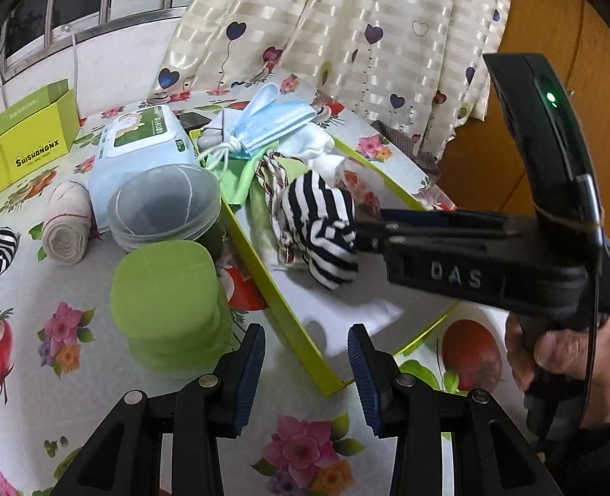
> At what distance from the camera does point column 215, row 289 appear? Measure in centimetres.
10 centimetres
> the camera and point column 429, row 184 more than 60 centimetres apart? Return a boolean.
False
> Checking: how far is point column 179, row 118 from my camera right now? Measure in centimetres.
34 centimetres
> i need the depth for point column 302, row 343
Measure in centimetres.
12 centimetres
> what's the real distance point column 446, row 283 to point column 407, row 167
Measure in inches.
10 inches
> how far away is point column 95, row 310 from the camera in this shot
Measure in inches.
5 inches
